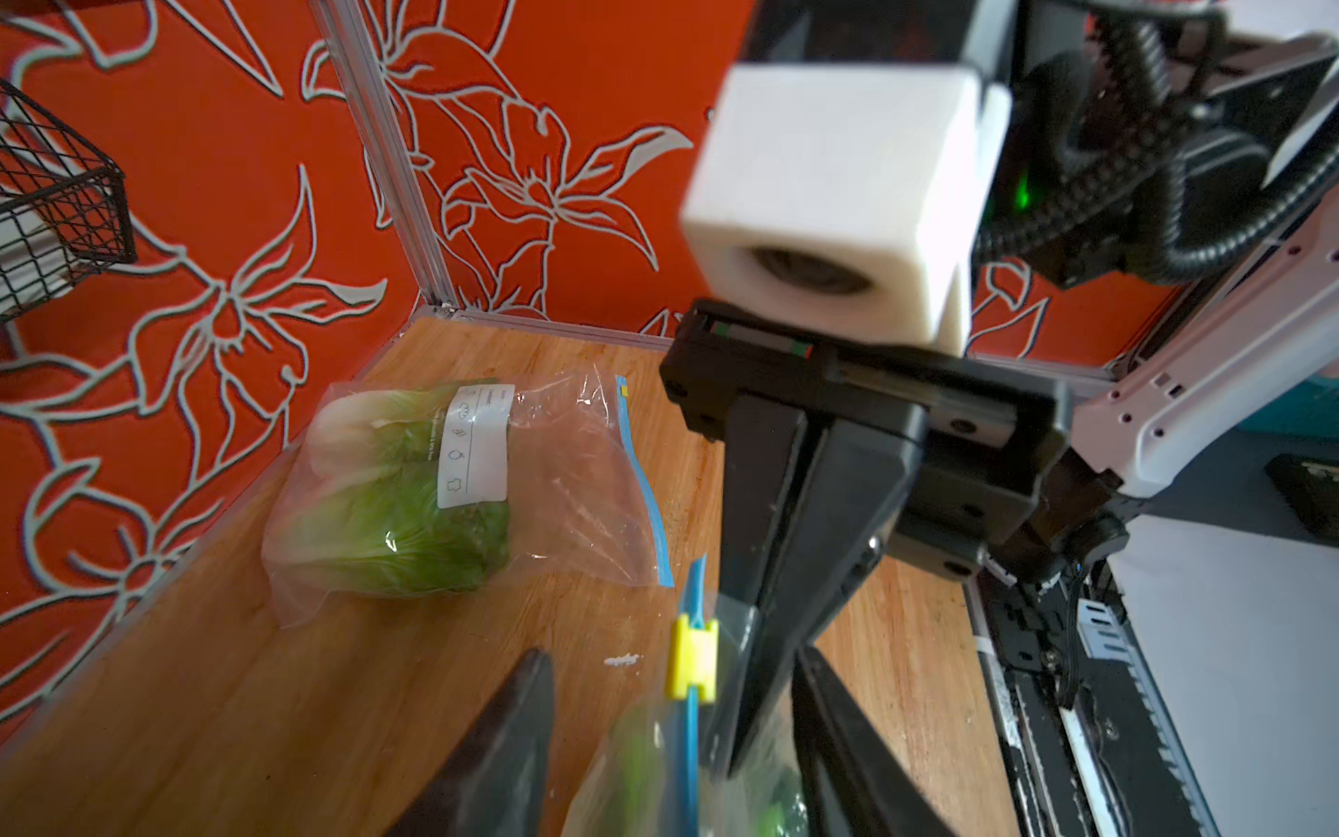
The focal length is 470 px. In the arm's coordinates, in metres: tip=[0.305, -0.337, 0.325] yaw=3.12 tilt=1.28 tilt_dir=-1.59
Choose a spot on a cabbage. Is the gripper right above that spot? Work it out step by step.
Cabbage: pixel (390, 501)
Spot straight below the gripper: (678, 673)
Gap right in the picture ~ -0.229 m
Gap up in the picture ~ 0.187 m
Picture right, in the arm's axes = (cos(yaw), sin(yaw)) = (cos(3.12), sin(3.12)) = (-1.000, 0.022)
Picture up, in the arm's axes = (-sin(yaw), cos(yaw)) = (-0.022, -1.000)
Move = gap right * picture right + gap up * picture up = -0.229 * (-1.000, 0.022) + 0.187 * (-0.022, -1.000) = (0.225, -0.192) m
Target = tip + move = (0.305, -0.337) + (0.225, -0.192) = (0.530, -0.529) m
Distance to move = sqrt(0.225**2 + (-0.192)**2) = 0.296 m
Lined up (within 0.02 m)? 0.296 >= 0.02, so no
